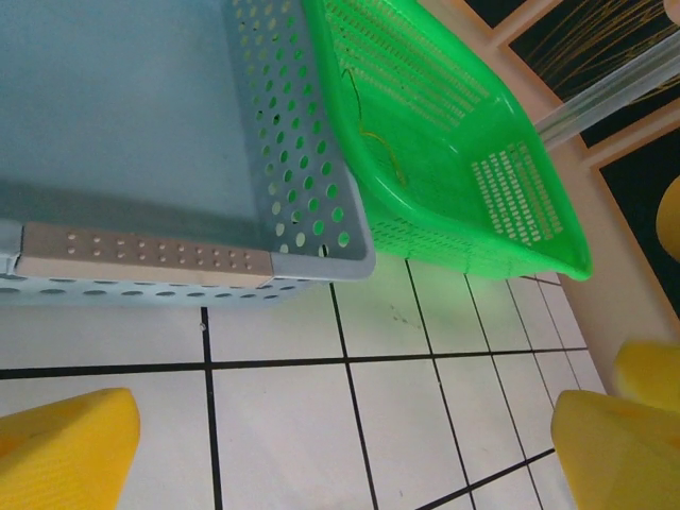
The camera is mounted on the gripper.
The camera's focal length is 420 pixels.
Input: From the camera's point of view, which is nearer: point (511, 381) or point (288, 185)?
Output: point (288, 185)
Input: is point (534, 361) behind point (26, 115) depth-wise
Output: yes
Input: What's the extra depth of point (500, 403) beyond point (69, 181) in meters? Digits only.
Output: 0.184
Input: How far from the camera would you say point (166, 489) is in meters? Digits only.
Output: 0.181
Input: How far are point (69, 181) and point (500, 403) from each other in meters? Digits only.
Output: 0.381
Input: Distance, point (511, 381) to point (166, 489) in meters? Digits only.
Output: 0.347
